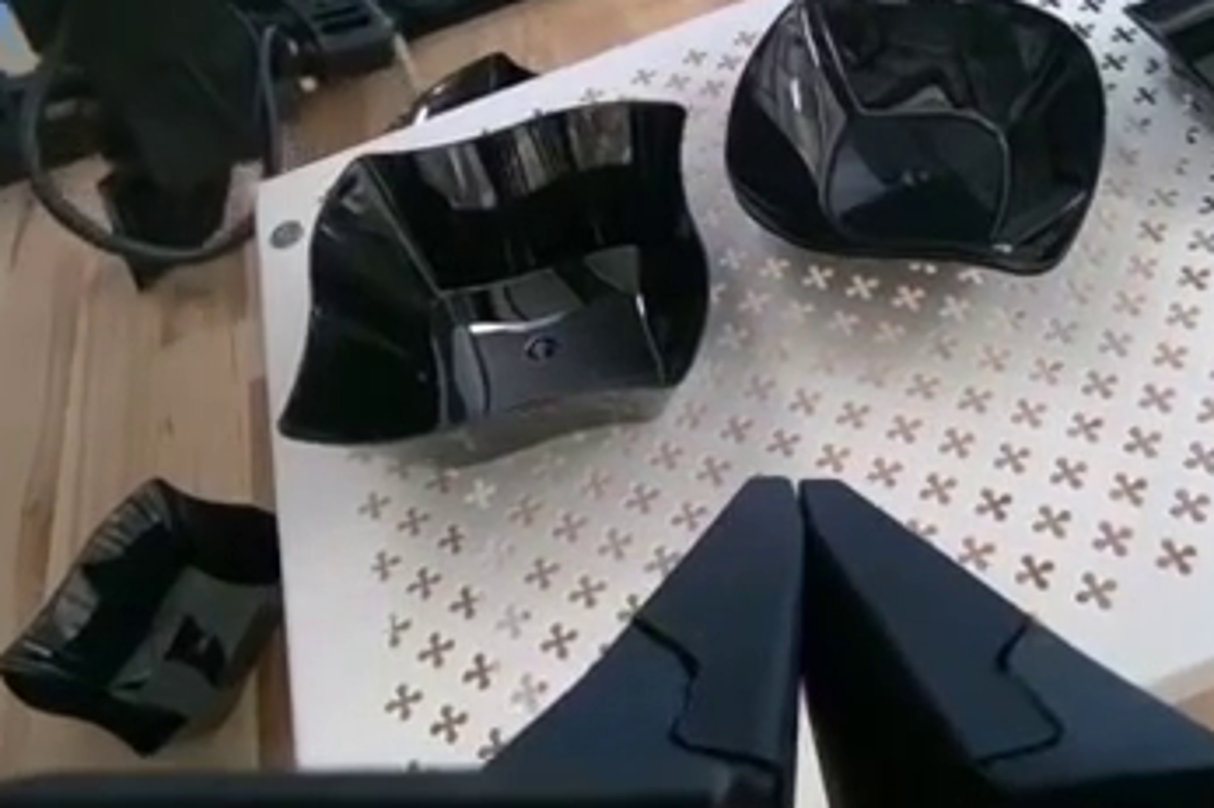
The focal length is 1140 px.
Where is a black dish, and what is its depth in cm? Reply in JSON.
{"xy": [914, 131], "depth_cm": 26.5}
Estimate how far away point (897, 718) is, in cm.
7.0
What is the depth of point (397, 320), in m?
0.260
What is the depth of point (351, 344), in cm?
24.5
